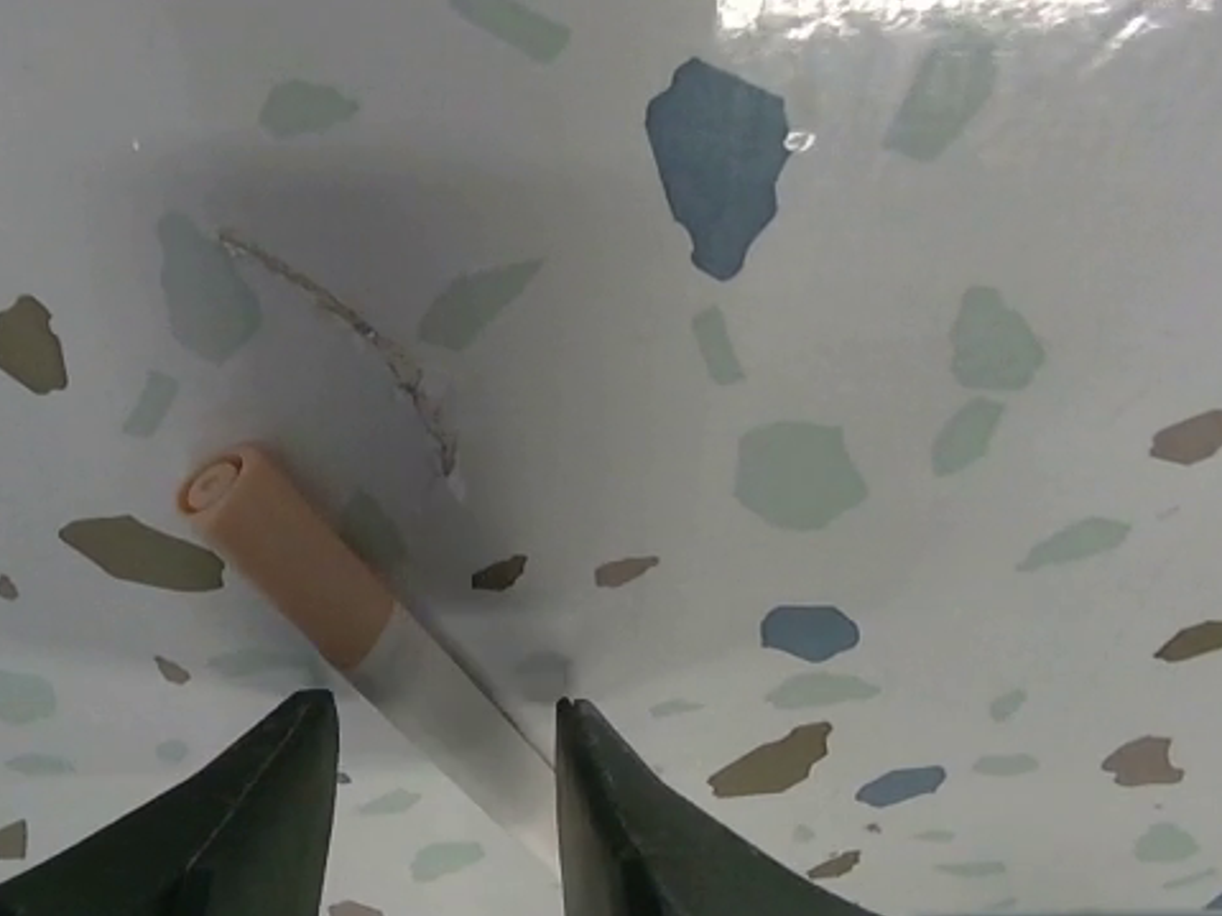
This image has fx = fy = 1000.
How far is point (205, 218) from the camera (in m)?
0.10
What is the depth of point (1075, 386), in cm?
11.1
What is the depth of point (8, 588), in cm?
13.5
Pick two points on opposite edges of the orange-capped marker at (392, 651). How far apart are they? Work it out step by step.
Physical span ≈ 1.3 cm
Opposite edges: (355, 689), (420, 624)
Apparent span = √((420 - 355)² + (689 - 624)²) = 92 px
